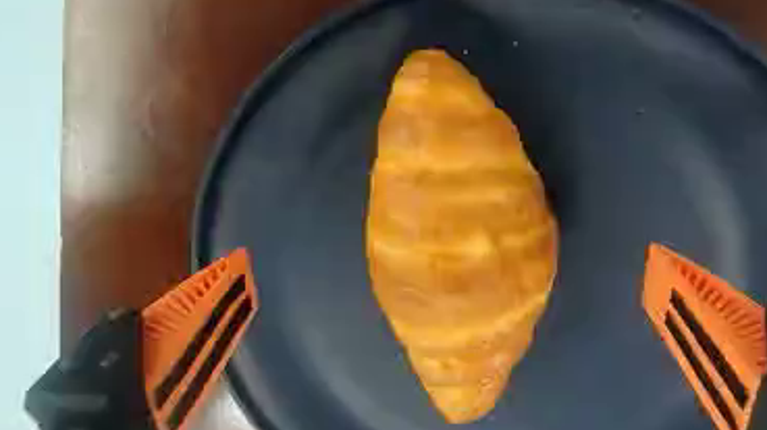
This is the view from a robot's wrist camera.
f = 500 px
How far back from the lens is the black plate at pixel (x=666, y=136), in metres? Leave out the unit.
0.182

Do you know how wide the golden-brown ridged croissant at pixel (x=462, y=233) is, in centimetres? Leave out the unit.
6.4

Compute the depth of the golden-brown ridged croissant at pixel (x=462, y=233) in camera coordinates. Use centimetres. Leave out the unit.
15.4

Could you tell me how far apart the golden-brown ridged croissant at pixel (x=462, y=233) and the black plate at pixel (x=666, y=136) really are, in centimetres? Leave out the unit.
8.7

